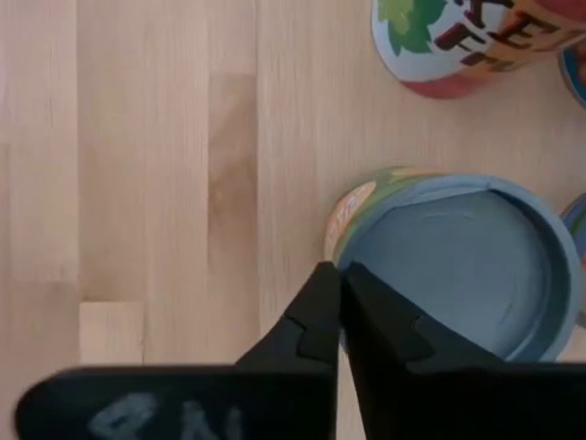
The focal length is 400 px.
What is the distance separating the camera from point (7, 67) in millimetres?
279

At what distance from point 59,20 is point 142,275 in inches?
7.59

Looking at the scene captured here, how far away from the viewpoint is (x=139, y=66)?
0.949 ft

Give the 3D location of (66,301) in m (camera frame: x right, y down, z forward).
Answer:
(-0.167, 0.060, 0.291)

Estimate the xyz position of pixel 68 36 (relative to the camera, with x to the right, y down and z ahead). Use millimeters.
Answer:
(-161, -132, 283)

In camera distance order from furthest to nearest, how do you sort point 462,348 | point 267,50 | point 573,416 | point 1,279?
1. point 1,279
2. point 267,50
3. point 462,348
4. point 573,416

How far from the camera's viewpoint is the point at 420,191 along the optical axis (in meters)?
0.11

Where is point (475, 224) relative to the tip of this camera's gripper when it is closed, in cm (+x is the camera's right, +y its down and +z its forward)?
(4.4, -1.7, 1.0)

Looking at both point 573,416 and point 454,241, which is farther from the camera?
point 454,241

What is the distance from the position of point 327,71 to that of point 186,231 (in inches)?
7.14

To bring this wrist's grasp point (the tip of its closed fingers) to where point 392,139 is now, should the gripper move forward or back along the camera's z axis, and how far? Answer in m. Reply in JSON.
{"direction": "forward", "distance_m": 0.054}

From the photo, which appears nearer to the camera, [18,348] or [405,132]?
[405,132]

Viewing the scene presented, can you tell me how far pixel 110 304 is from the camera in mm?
294

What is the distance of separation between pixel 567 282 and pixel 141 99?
282mm

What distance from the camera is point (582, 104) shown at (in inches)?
6.73

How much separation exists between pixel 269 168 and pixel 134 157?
0.565 feet

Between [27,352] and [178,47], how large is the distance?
0.25 metres

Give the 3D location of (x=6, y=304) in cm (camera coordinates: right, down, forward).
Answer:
(-20.7, 6.2, 28.6)

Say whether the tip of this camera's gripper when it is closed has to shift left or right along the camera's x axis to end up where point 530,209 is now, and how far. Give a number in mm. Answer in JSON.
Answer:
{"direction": "right", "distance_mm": 59}

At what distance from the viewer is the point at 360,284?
89 millimetres

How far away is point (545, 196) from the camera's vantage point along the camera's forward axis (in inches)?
6.79

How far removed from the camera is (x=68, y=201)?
288 millimetres

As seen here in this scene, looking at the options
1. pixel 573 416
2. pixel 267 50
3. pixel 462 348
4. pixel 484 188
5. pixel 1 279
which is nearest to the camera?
pixel 573 416

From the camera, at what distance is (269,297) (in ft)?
0.53

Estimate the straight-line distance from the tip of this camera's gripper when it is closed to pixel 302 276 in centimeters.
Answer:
5.3

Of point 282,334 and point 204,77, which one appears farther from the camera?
point 204,77

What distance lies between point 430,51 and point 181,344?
0.26 m
